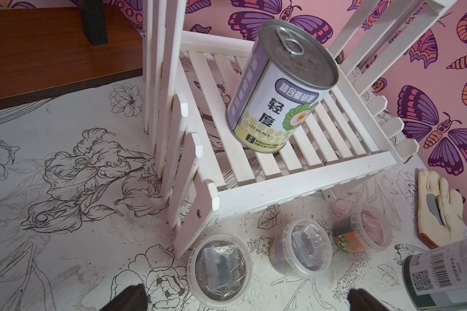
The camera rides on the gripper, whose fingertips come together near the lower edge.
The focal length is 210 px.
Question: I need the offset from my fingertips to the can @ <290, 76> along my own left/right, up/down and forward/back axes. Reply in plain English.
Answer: 3.0 centimeters to the right, 7.9 centimeters up and 10.5 centimeters forward in the gripper frame.

